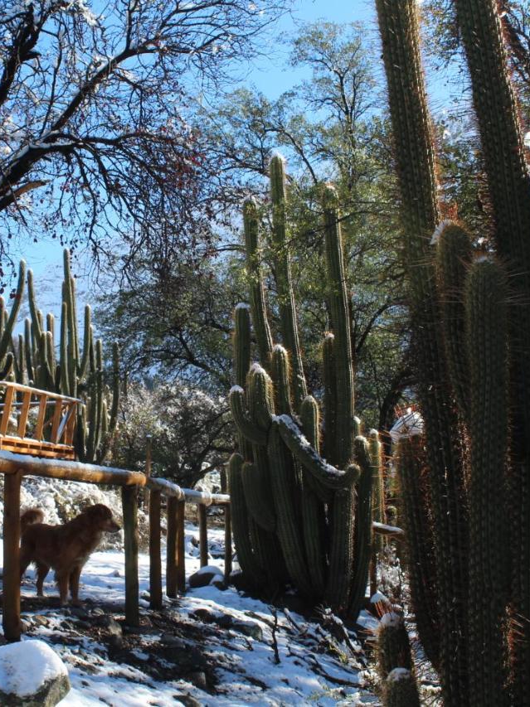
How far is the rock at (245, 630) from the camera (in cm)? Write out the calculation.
Edges: (233, 620), (263, 634)
True size ≈ 31.3 cm
Size in the image = sqrt((263 - 233)^2 + (634 - 620)^2) = 33 px
Focal length ≈ 900 px
Distance from the camera = focal length * true size / size in the image = 900 * 31.3 / 33 = 853.6 cm
